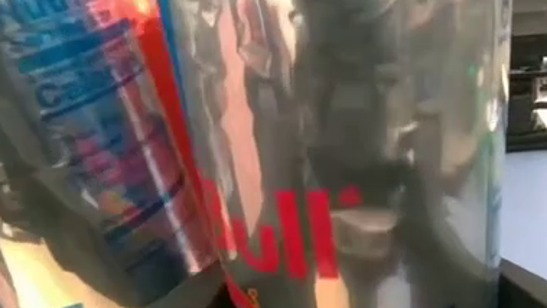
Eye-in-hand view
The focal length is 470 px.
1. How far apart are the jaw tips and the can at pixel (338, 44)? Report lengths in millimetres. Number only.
63
